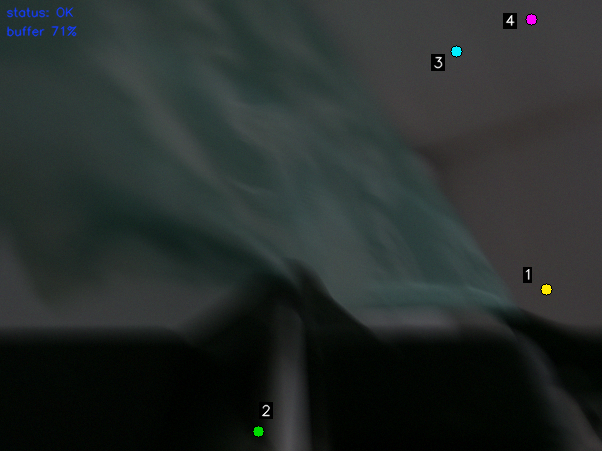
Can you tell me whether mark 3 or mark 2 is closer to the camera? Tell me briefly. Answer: Closer: mark 2
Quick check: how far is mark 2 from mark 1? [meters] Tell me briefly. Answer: Around 0.870 m, point to point.
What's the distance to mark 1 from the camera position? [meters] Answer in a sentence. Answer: It's about 0.772 m away.
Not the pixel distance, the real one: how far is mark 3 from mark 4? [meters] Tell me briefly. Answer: Around 0.097 m.
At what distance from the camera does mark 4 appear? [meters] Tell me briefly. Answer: Roughly 0.497 m from the viewpoint.
